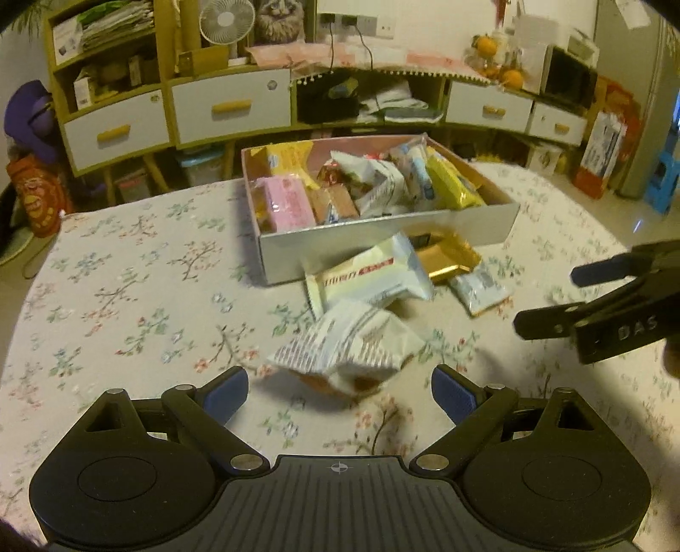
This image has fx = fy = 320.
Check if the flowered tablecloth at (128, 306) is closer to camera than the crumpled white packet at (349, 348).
Nope.

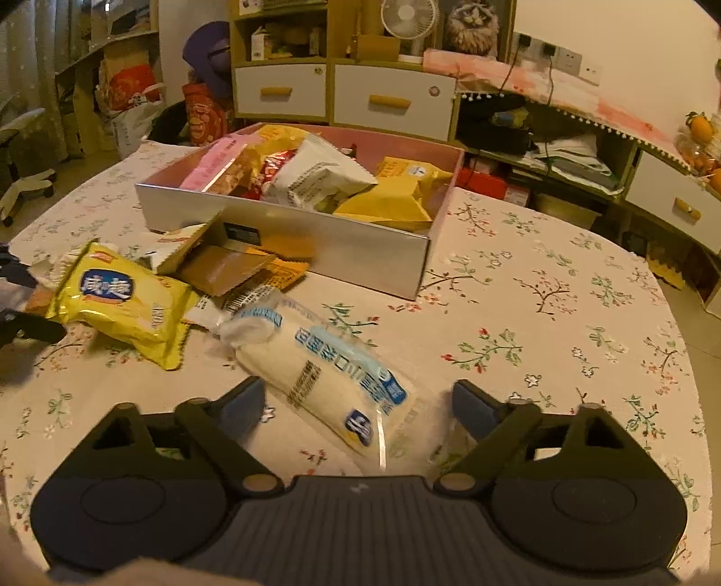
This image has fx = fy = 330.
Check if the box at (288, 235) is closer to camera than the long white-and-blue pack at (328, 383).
Nope.

